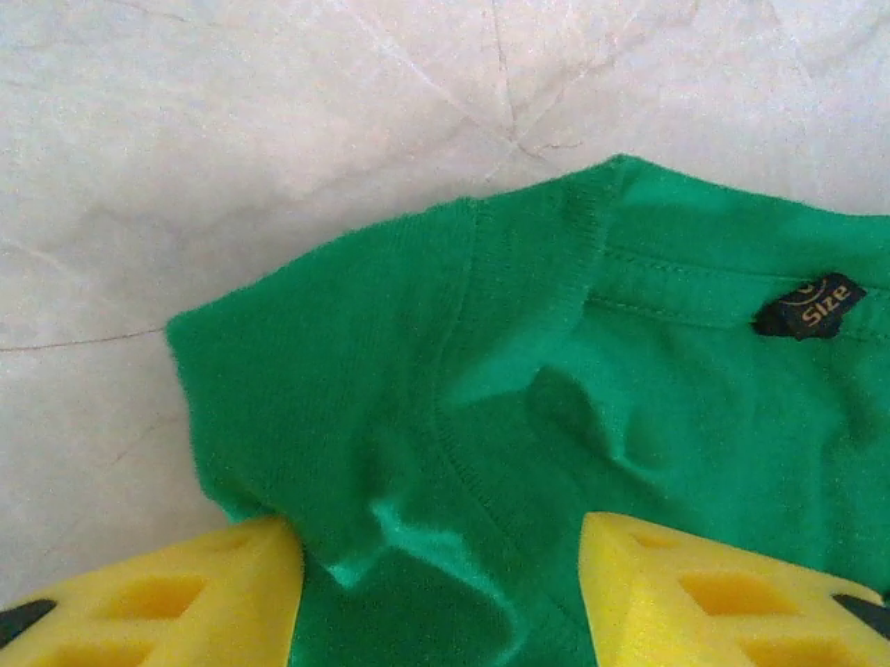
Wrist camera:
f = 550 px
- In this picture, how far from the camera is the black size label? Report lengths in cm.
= 11.9
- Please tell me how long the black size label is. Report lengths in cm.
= 2.3
